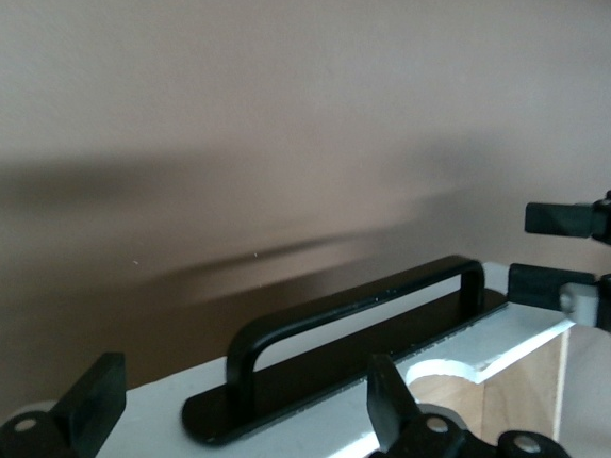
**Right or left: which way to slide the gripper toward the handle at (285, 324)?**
Right.

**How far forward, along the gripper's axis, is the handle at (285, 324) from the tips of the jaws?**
1.4 in.

